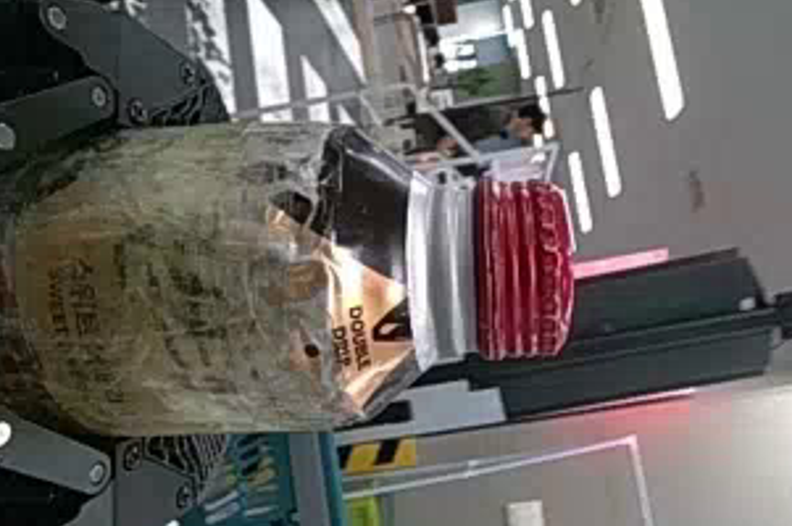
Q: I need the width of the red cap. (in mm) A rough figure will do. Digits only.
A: 20
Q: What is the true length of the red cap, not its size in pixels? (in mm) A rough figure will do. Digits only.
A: 38
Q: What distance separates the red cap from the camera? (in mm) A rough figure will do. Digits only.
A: 122
